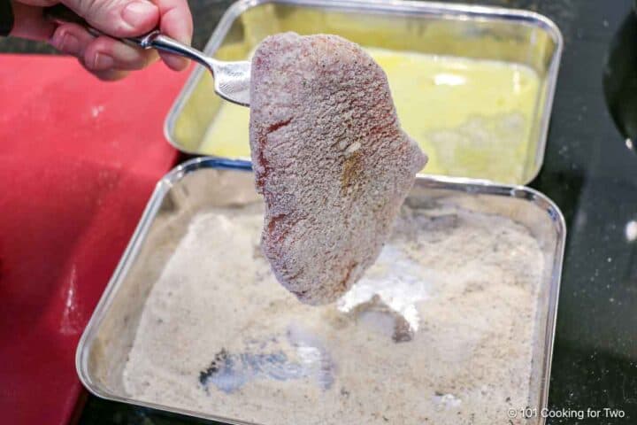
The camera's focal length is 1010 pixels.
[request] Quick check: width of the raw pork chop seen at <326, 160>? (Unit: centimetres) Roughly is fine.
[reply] Close to 8cm.
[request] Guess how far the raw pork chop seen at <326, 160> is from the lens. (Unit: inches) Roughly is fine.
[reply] I'd say 19in.
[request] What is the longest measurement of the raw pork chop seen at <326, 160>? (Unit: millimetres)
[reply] Around 130mm long.
